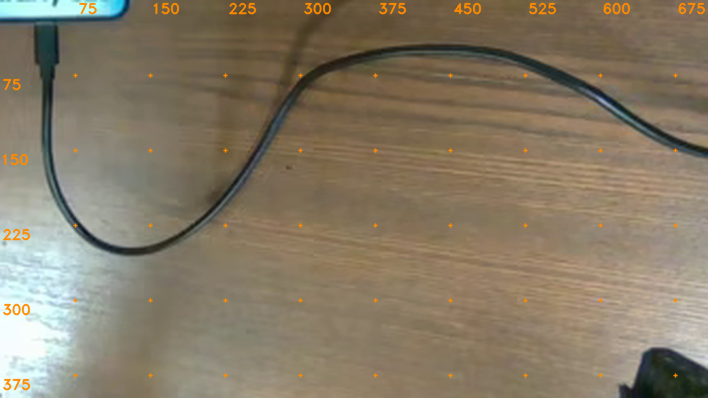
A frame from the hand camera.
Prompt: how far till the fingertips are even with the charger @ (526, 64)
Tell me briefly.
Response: About 8.9 in along the axis.

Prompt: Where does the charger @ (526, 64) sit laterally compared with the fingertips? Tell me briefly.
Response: From here, 3.9 in to the right.

